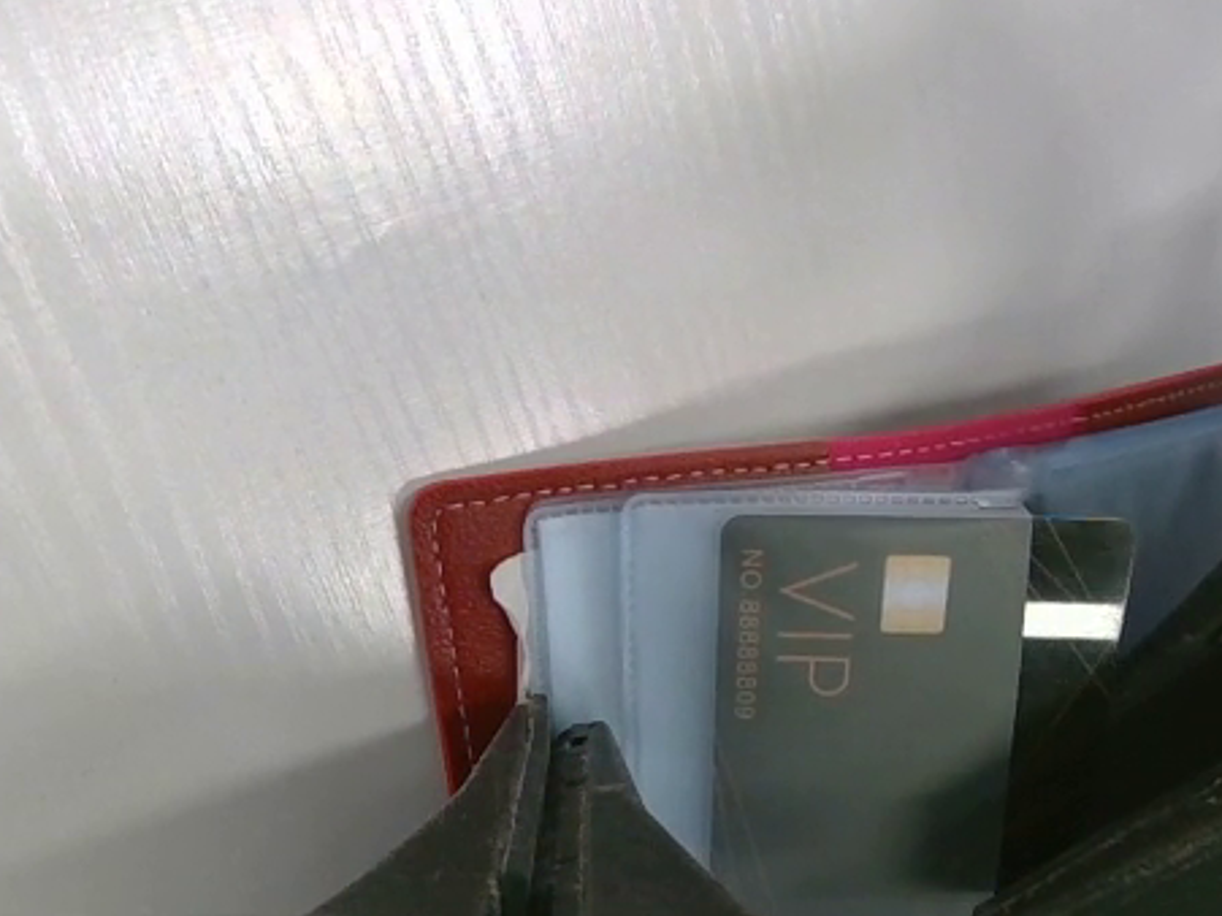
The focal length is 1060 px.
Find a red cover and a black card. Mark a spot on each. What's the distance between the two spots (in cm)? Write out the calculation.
Red cover: at (461, 518), depth ≈ 14.0 cm
Black card: at (865, 627), depth ≈ 14.5 cm
Gap in the image plane ≈ 5.6 cm
Depth gap = 14.5 - 14.0 = 0.5 cm
Total distance = √(gap in the image plane² + depth gap²) = √(5.6² + 0.5²) = 5.6 cm
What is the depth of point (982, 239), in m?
0.179
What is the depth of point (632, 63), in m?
0.142
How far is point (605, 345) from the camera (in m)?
0.148
